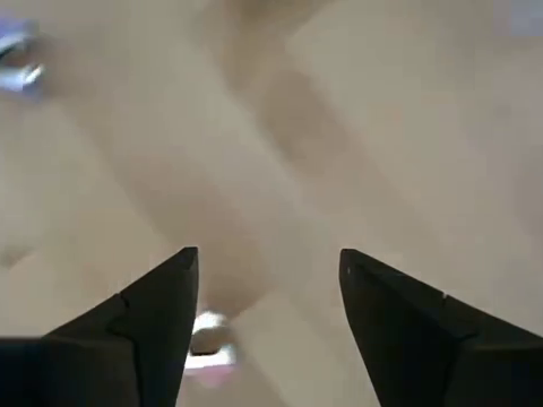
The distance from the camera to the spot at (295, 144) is 24 centimetres.
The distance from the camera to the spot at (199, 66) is 23 centimetres.
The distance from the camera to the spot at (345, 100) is 24 centimetres.
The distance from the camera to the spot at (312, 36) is 24 centimetres.
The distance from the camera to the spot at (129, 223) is 23 centimetres.
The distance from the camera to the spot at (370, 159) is 24 centimetres.
